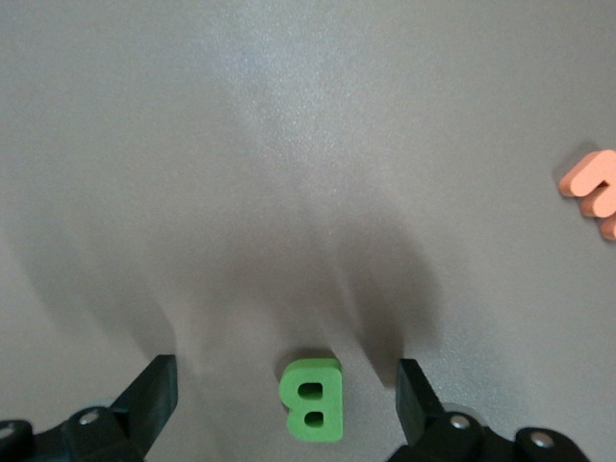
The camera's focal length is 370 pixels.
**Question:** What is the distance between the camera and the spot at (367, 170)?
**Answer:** 14.2cm

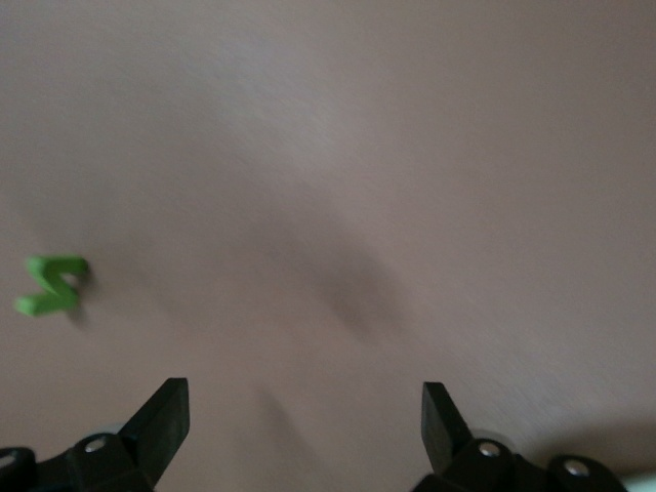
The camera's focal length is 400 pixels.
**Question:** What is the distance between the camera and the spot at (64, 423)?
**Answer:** 22.1cm

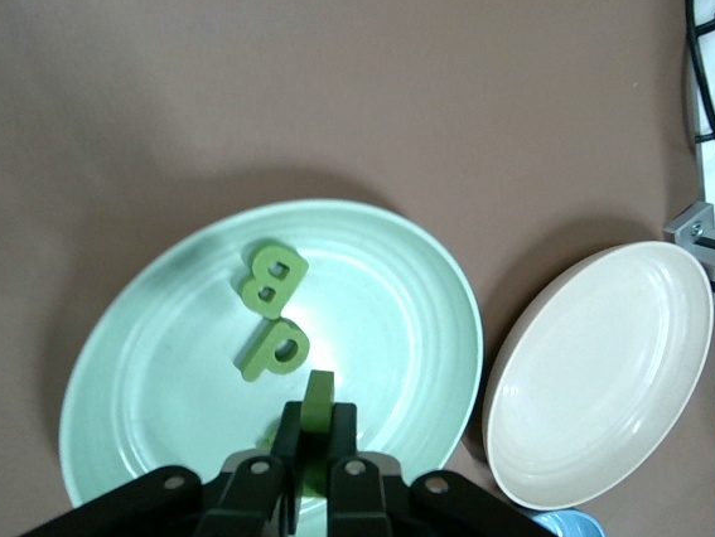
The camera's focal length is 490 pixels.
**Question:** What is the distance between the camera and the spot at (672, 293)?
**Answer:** 34.3cm

